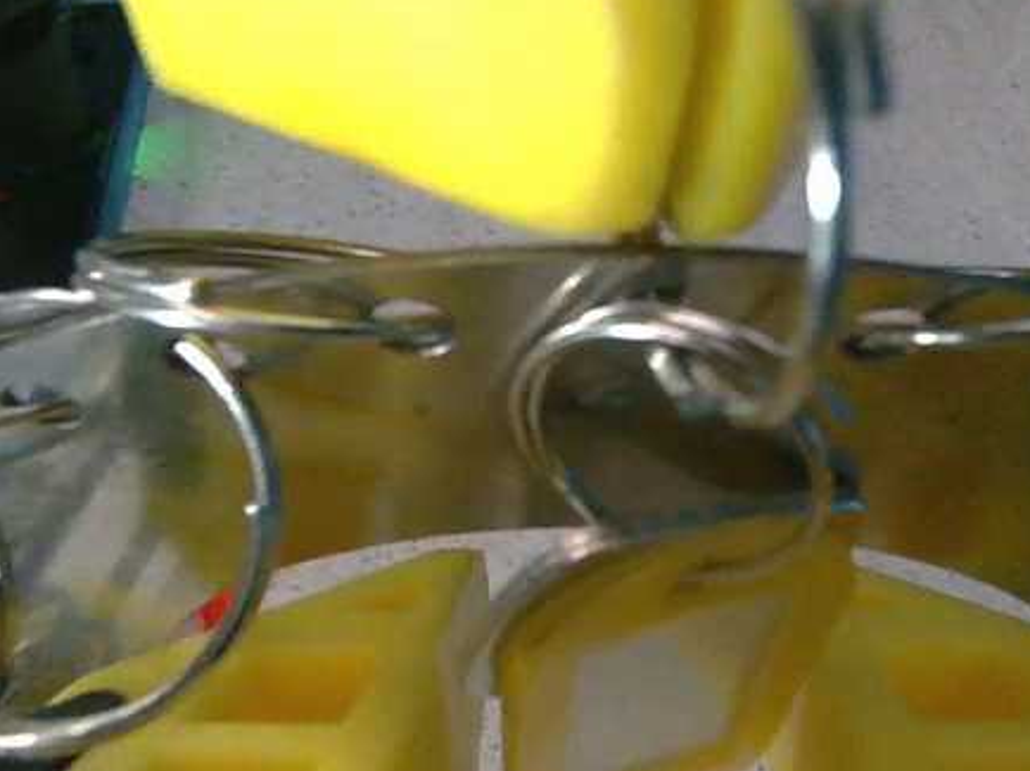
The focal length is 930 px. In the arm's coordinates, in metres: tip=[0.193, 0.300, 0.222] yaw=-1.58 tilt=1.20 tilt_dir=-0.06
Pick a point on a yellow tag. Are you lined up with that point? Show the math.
Yellow tag: at (684, 644)
Spot straight below the gripper: (620, 594)
Offset right in the picture ~ 0.002 m
Offset up in the picture ~ -0.012 m
Picture right, in the arm's axes = (cos(yaw), sin(yaw)) = (cos(-1.58), sin(-1.58)) = (-0.009, -1.000)
Picture up, in the arm's axes = (-sin(yaw), cos(yaw)) = (1.000, -0.009)
Move = offset right * picture right + offset up * picture up = 0.002 * (-0.009, -1.000) + (-0.012) * (1.000, -0.009) = (-0.012, -0.002) m
Target = tip + move = (0.193, 0.300) + (-0.012, -0.002) = (0.181, 0.298) m
Length of the move = sqrt((-0.012)**2 + (-0.002)**2) = 0.012 m
Lined up (within 0.02 m)? 0.012 < 0.02, so yes
